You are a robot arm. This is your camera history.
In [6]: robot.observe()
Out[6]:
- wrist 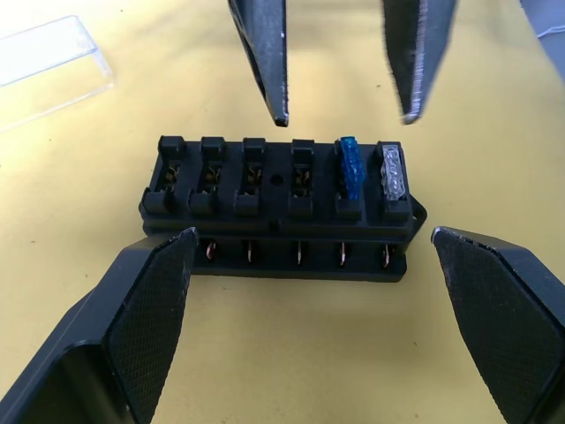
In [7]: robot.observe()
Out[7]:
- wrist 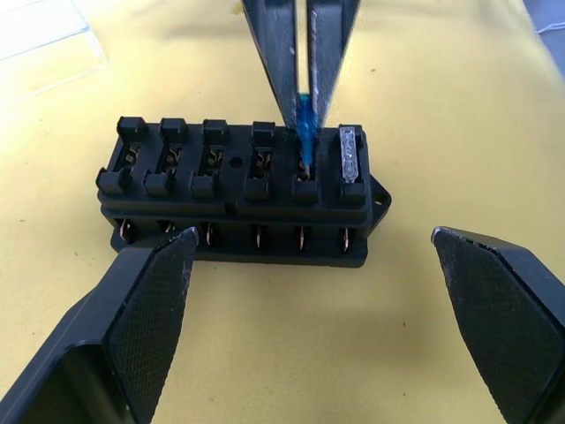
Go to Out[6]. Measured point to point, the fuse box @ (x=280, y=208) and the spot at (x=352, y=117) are 74 millimeters apart.
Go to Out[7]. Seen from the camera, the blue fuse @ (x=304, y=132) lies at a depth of 106 millimeters.
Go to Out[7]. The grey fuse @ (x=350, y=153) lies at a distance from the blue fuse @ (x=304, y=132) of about 16 millimeters.
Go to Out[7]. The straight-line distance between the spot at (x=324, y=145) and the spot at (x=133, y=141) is 66 millimeters.
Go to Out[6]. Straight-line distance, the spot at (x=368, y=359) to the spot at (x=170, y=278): 68 millimeters.
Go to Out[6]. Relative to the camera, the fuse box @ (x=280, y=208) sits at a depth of 114 millimeters.
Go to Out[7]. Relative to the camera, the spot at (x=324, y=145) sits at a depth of 113 millimeters.
